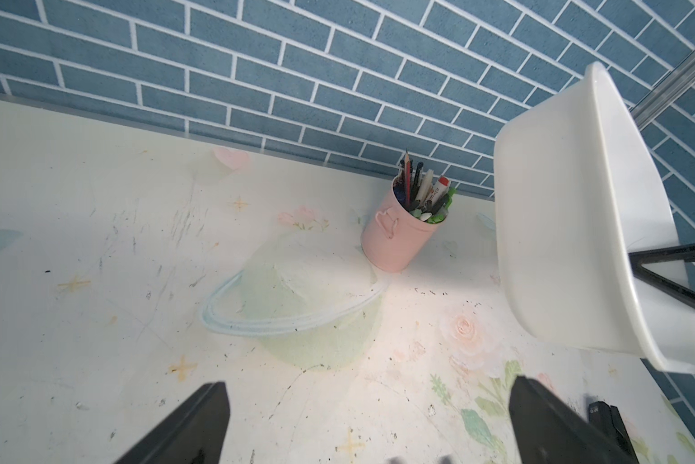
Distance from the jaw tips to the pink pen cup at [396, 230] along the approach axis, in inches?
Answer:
12.2 inches
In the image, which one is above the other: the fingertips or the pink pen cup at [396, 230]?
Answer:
the pink pen cup at [396, 230]
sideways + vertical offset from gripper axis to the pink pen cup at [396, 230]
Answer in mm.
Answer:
40 millimetres to the right; 127 millimetres down
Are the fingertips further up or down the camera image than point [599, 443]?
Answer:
up
